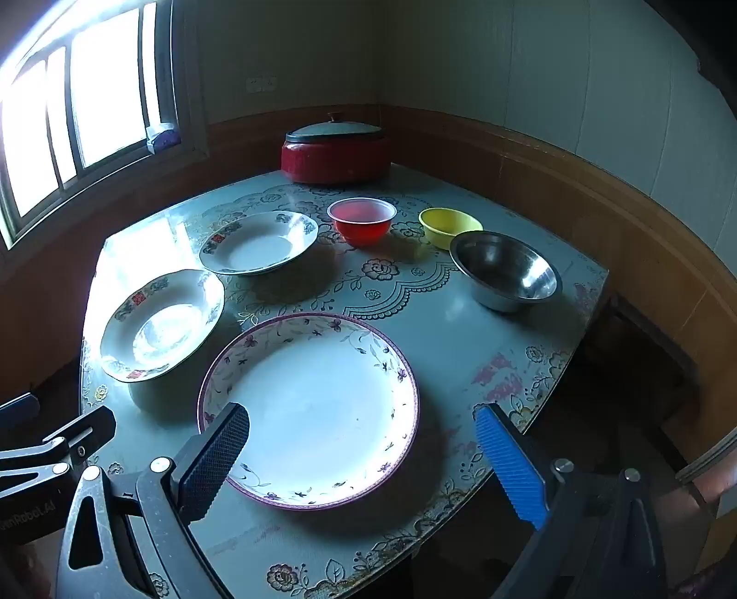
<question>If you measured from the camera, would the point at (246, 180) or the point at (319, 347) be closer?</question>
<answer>the point at (319, 347)</answer>
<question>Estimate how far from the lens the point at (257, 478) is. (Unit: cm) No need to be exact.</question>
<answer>approximately 20 centimetres</answer>
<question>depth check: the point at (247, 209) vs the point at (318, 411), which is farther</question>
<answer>the point at (247, 209)</answer>
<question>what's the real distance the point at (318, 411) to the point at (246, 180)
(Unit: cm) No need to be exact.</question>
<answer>approximately 82 centimetres</answer>
